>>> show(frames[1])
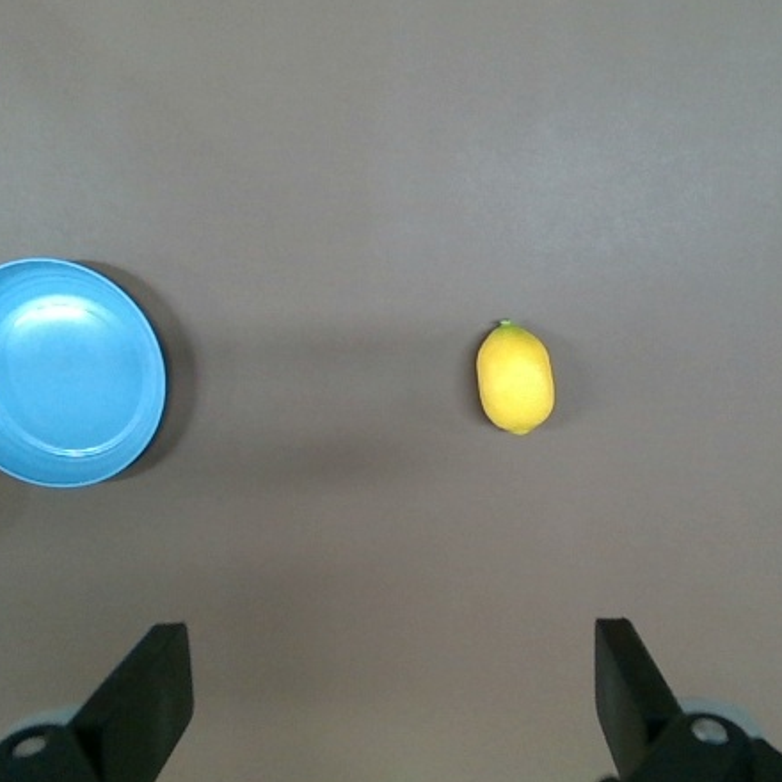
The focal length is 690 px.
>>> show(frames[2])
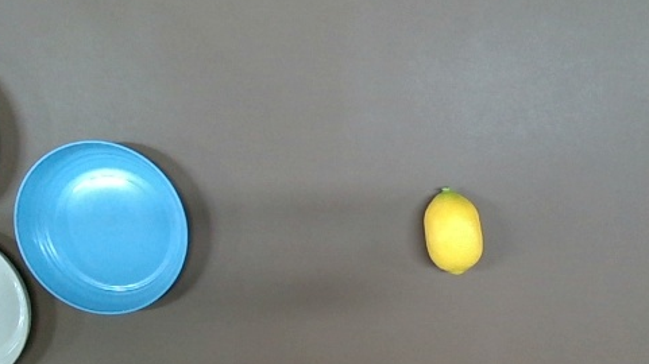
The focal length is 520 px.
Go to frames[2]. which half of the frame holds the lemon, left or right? right
